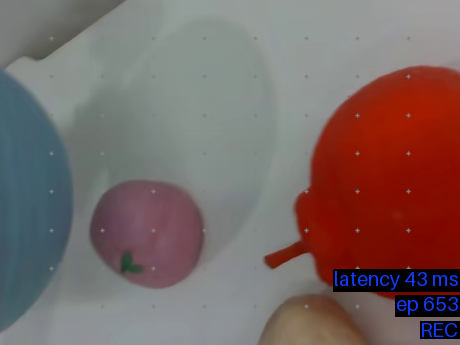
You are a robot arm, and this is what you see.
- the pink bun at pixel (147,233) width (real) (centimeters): 6.5
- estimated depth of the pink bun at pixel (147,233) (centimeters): 27.9
